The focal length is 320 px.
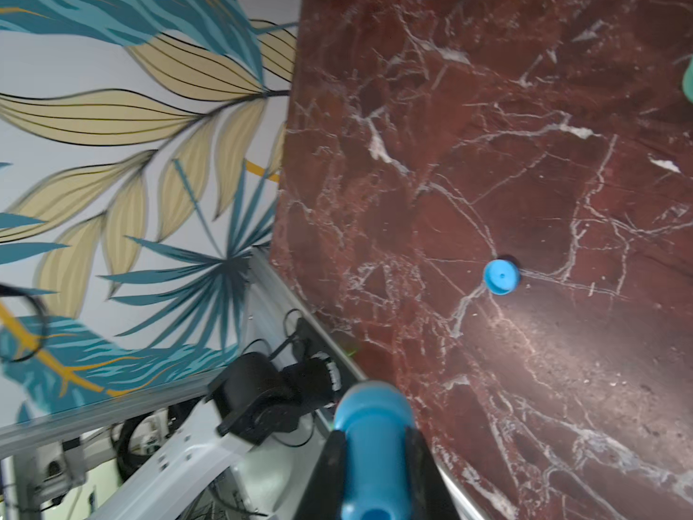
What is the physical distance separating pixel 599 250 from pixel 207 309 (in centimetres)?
66.2

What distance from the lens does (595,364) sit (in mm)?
203

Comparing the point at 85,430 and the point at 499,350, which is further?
the point at 85,430

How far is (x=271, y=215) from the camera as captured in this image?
25.98 inches

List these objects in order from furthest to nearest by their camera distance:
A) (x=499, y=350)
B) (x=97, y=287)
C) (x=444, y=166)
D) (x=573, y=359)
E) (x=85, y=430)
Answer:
(x=85, y=430), (x=97, y=287), (x=444, y=166), (x=499, y=350), (x=573, y=359)

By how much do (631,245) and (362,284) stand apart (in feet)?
0.88

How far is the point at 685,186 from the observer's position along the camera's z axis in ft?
0.53

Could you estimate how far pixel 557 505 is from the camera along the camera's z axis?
23.0 cm

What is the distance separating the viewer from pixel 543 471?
0.24 metres

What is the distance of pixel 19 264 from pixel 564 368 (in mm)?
660

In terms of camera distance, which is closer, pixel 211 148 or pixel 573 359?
pixel 573 359

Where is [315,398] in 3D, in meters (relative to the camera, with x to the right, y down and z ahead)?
(-0.037, 0.164, 0.407)

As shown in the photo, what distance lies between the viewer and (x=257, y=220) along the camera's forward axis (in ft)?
2.12

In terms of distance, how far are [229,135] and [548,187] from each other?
49.5cm

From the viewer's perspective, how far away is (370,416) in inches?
3.61

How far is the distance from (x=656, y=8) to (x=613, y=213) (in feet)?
0.36

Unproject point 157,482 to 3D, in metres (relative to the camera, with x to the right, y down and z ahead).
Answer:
(-0.189, 0.210, 0.335)

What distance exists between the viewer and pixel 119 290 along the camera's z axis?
56.1 centimetres

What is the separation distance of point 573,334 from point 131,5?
587 mm

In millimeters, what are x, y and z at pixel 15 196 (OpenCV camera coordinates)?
(-418, -75, 441)

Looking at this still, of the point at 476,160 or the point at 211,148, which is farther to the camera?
the point at 211,148

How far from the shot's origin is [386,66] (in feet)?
1.11

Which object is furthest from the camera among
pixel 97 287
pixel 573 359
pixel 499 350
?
pixel 97 287
